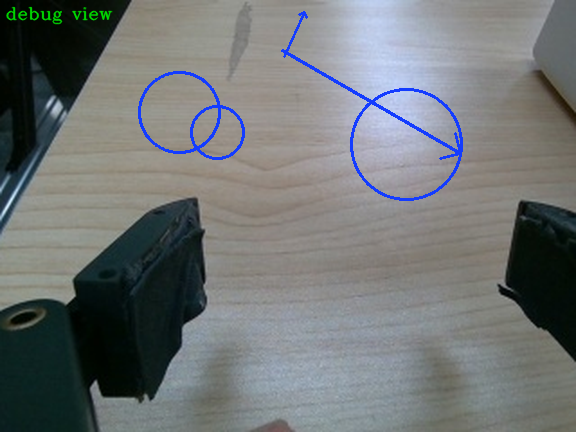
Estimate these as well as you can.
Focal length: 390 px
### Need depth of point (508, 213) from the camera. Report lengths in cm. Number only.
14.8

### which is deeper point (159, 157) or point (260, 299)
point (159, 157)

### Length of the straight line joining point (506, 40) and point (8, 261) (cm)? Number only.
28.3

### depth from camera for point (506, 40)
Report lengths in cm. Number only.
23.7

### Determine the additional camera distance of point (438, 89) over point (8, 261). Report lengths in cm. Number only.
6.6

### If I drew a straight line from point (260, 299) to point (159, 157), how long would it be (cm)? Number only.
8.1

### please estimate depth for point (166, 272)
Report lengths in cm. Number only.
7.5

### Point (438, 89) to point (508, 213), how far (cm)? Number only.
8.6

